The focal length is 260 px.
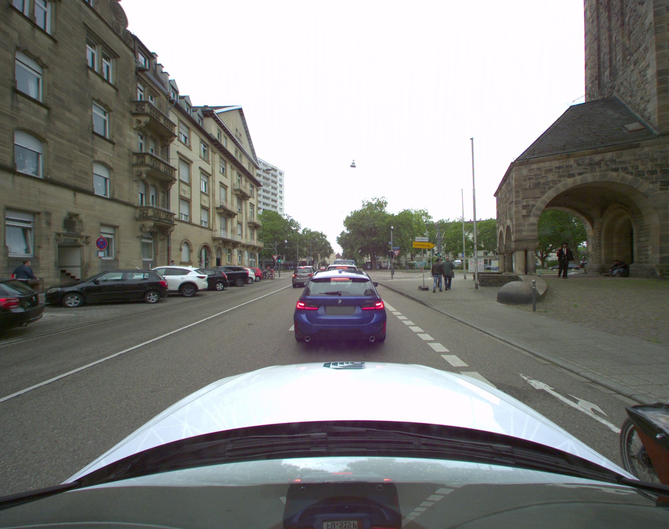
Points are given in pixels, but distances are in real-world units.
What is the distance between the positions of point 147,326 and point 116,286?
17.9 ft

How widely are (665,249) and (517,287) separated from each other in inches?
354

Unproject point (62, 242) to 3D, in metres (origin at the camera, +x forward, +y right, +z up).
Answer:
(13.64, -14.08, 1.15)

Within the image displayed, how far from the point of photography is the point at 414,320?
23.4 ft

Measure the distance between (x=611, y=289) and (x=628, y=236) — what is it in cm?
892

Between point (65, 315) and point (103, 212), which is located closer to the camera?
point (65, 315)

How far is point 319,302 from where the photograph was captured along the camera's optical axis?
4.48 m

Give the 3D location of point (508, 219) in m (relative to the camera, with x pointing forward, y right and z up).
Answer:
(15.60, 10.77, 2.75)

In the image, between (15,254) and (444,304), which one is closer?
(444,304)

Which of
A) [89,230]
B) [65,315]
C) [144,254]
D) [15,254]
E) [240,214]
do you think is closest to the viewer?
[65,315]

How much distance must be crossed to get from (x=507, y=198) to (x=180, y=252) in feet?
84.9

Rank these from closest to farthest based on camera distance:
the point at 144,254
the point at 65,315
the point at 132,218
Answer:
the point at 65,315
the point at 132,218
the point at 144,254

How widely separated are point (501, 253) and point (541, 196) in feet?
22.1

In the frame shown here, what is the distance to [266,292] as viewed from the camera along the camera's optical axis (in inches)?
629

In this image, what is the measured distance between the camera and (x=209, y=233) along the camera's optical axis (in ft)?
92.9

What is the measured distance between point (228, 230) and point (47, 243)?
811 inches

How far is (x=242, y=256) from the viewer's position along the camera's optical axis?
37436 mm

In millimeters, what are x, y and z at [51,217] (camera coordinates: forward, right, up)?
(12961, -13922, 2294)

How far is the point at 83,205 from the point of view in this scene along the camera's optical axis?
14.6m

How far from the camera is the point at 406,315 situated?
25.6 feet

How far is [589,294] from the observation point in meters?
8.93

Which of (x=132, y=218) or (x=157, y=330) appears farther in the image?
(x=132, y=218)

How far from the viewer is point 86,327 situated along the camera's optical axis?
7.43 metres
